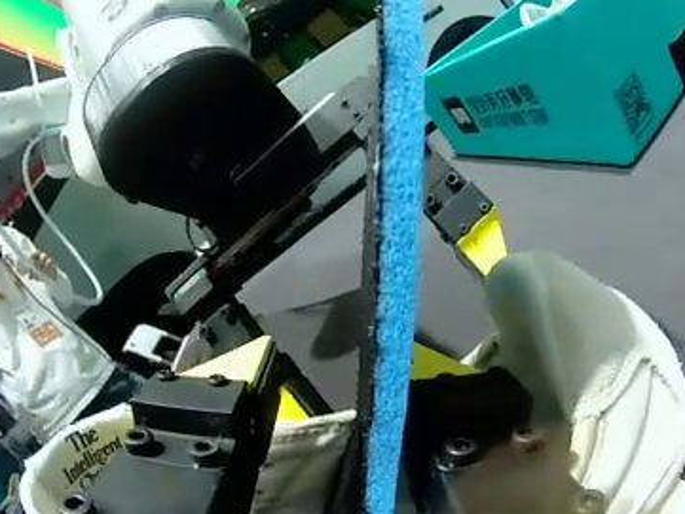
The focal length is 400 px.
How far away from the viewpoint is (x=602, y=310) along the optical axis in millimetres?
81

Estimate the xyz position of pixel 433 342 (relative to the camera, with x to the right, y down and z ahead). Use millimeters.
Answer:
(69, 67, 299)

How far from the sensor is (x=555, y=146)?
0.349m

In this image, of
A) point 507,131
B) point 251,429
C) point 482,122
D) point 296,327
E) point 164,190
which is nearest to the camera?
point 251,429

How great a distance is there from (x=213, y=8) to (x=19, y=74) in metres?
7.266

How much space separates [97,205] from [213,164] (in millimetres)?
2661

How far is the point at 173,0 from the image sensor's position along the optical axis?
6.11 inches

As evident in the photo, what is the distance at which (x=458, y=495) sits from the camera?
2.30 inches

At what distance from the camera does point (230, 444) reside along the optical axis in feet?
0.244

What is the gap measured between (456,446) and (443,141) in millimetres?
731

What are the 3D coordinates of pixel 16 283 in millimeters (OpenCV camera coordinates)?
(-932, 120, 881)

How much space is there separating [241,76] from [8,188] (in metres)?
5.661

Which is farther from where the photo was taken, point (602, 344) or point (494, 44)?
point (494, 44)

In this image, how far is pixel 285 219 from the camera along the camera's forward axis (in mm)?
176

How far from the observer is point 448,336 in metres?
0.292

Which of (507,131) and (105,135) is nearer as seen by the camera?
(105,135)

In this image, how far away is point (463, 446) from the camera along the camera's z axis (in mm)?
69

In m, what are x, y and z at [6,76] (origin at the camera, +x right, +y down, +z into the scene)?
(-5.439, -2.631, 4.286)

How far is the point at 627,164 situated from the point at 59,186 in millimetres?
2931

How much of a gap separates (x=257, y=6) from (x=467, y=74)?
2329mm

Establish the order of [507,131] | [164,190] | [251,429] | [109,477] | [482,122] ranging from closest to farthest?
[109,477], [251,429], [164,190], [507,131], [482,122]

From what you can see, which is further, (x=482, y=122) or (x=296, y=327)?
(x=296, y=327)

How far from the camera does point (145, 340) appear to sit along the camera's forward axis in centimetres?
168.6
